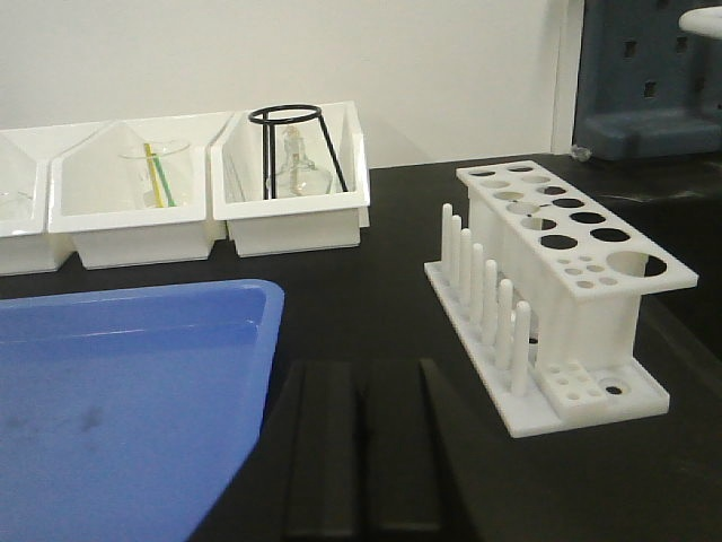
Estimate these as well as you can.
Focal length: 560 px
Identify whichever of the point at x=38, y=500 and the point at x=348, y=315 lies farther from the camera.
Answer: the point at x=348, y=315
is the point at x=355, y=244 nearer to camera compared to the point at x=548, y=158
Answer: yes
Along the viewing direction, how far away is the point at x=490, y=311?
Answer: 40.1cm
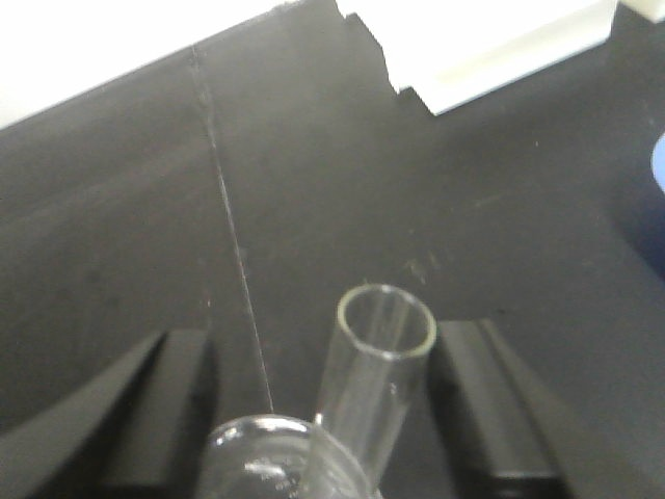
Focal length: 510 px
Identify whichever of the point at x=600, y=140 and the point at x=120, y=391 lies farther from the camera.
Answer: the point at x=600, y=140
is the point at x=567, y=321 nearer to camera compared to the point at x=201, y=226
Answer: yes
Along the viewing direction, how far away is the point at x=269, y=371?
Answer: 28.9cm
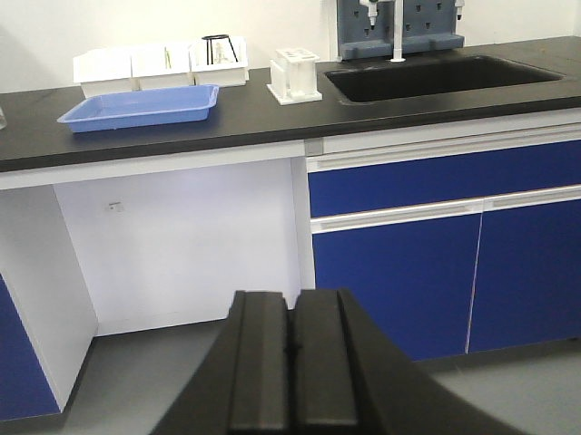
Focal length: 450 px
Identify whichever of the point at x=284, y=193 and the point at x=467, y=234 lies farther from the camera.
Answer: the point at x=284, y=193
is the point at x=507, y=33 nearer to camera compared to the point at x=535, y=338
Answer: no
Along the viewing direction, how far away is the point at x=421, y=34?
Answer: 150.8cm
